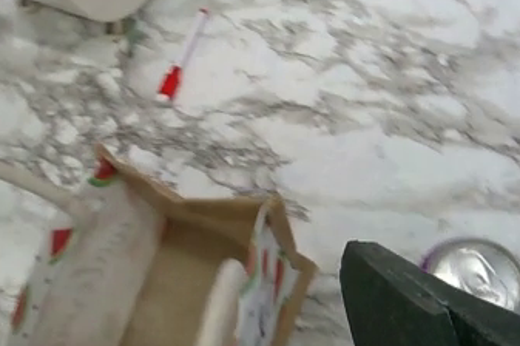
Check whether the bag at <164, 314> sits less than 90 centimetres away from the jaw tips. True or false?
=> true
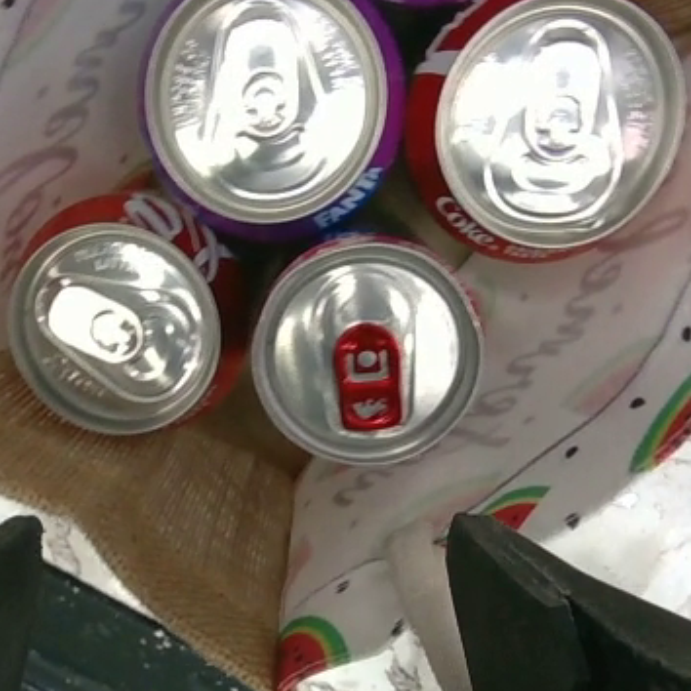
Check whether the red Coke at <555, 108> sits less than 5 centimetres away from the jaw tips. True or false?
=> false
